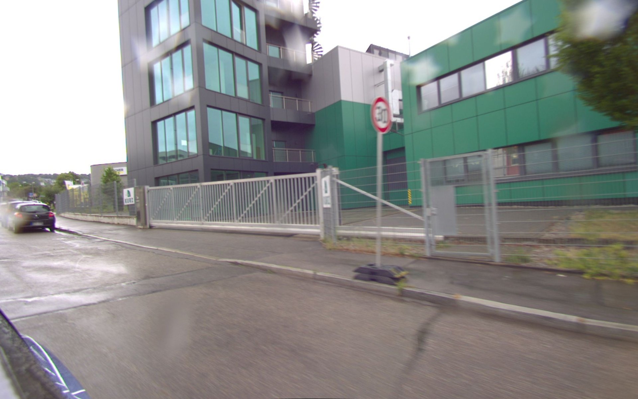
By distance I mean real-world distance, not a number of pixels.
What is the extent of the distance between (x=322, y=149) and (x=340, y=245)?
19572 millimetres

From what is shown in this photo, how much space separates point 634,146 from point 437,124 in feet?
25.0

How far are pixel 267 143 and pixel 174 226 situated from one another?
11661 mm

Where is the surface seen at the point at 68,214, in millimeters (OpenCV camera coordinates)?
(-20405, 1305, 27587)

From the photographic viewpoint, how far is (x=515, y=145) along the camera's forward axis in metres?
14.0

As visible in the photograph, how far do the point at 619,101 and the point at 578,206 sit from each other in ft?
18.9

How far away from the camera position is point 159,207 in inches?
656

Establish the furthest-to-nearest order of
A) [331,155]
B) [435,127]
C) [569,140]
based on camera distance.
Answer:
1. [331,155]
2. [435,127]
3. [569,140]

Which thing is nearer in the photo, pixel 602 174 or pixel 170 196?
pixel 602 174

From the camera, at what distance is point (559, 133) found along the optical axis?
12.6m

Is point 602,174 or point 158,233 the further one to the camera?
point 158,233

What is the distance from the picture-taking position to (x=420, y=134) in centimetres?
1789

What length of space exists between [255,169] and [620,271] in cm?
2141

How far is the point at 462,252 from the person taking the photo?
708cm

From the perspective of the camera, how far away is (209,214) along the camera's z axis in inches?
554

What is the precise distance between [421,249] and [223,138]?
17.6m

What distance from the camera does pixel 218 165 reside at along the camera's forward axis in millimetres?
21701

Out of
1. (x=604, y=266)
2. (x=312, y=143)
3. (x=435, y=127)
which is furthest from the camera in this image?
(x=312, y=143)

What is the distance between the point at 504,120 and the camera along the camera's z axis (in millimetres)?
14252

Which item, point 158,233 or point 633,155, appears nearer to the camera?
point 633,155

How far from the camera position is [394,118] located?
5631 mm

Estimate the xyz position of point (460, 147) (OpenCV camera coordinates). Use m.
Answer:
(7.06, -2.39, 15.98)

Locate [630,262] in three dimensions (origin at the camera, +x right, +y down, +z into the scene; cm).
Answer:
(530, 105, 556)
